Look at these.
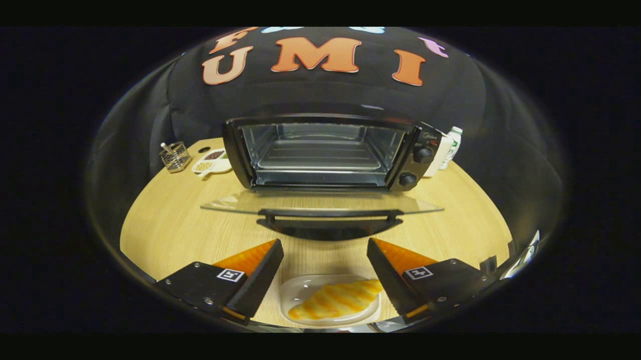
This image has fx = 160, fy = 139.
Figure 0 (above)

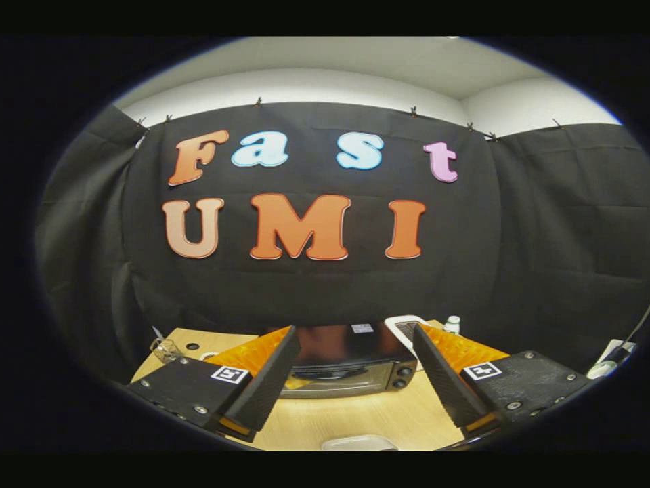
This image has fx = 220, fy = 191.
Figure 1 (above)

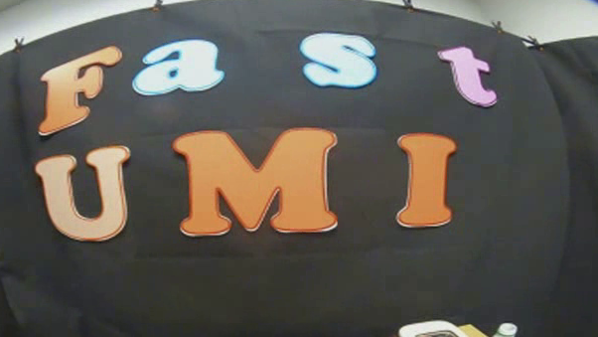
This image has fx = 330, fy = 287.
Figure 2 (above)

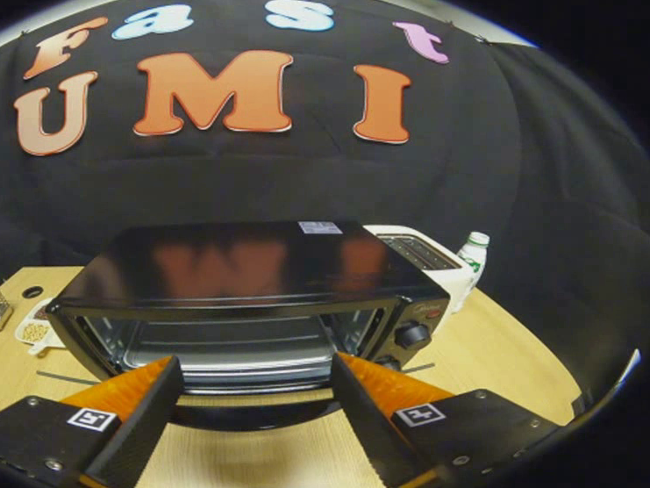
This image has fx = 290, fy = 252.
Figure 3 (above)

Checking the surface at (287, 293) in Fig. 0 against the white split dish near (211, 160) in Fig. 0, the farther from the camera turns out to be the white split dish near (211, 160) in Fig. 0.
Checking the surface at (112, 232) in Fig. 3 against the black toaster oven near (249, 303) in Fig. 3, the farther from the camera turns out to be the surface at (112, 232) in Fig. 3.
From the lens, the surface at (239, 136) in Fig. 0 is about 9.5 inches away.
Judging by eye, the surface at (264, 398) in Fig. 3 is 11.6 inches from the camera.
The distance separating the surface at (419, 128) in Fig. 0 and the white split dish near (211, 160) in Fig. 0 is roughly 23.7 inches.
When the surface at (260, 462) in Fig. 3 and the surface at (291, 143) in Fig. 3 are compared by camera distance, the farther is the surface at (291, 143) in Fig. 3.
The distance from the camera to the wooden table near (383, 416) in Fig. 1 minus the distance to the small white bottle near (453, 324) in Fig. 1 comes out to -8.9 inches.
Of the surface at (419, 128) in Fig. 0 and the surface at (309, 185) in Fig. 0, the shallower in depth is the surface at (419, 128) in Fig. 0.
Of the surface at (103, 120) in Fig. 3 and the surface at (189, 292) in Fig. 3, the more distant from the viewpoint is the surface at (103, 120) in Fig. 3.
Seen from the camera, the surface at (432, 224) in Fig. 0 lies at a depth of 12.6 inches.
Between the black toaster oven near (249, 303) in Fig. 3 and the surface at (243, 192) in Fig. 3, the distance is 22.0 inches.
